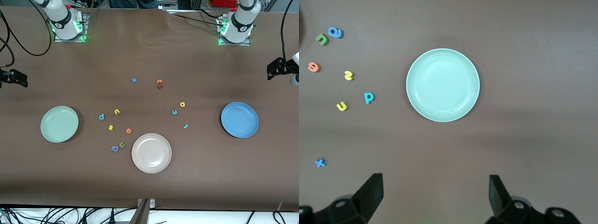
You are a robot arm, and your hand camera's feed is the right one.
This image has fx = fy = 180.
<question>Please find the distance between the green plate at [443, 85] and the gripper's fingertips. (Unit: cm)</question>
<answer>About 37.1 centimeters from the green plate at [443, 85].</answer>
